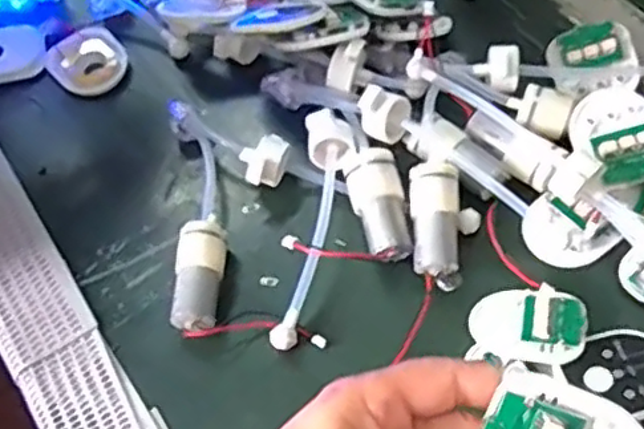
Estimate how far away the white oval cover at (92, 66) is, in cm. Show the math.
Edges: (45, 62), (129, 62)
Actual size ≈ 5.8 cm
Size in the image = 129 - 45 = 84 px
Focal length ≈ 770 px
Distance from the camera = focal length × actual size / size in the image = 770 × 5.8 / 84 = 53.2 cm
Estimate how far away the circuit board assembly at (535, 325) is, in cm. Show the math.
Edges: (467, 325), (588, 325)
Actual size ≈ 6.3 cm
Size in the image = 588 - 467 = 121 px
Distance from the camera = focal length × actual size / size in the image = 770 × 6.3 / 121 = 40.1 cm
